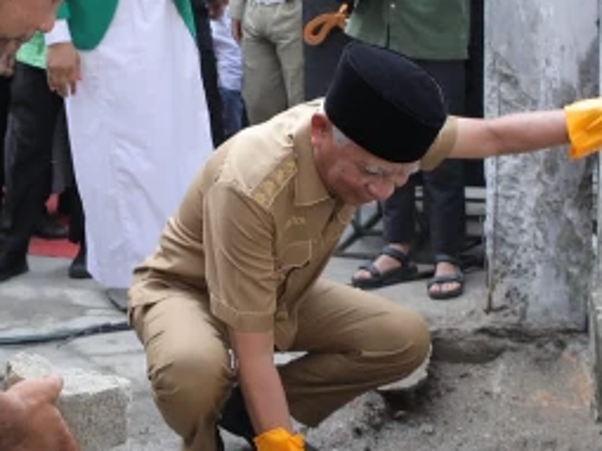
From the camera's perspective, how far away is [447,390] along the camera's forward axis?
377cm

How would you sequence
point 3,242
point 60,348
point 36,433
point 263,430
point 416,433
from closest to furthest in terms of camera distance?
1. point 36,433
2. point 263,430
3. point 416,433
4. point 60,348
5. point 3,242

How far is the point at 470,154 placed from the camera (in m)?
3.04

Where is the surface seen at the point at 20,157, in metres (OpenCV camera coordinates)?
(-1.20, -0.29, 4.86)

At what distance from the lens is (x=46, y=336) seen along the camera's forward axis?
4.23 metres

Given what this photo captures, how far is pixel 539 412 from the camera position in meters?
3.59

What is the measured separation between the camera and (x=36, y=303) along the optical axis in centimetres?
468

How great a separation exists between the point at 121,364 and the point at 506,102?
1.58 meters

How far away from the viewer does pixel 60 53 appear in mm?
4347

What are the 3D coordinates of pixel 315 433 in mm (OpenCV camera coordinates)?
(39, 616, 3493)

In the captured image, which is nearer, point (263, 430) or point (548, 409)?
point (263, 430)

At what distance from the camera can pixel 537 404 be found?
11.9 ft

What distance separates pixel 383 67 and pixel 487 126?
581 mm

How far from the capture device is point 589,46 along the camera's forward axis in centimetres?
376

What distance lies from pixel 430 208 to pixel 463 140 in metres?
1.67

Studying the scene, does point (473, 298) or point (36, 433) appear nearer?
point (36, 433)

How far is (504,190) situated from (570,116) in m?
0.96

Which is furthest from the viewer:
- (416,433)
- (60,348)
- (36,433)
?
(60,348)

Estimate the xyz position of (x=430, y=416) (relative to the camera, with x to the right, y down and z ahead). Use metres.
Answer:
(0.40, 0.59, 3.64)

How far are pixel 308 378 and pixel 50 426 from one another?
1446mm

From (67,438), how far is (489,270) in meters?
2.44

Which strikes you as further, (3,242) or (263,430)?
(3,242)

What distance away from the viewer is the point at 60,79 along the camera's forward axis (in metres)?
4.40
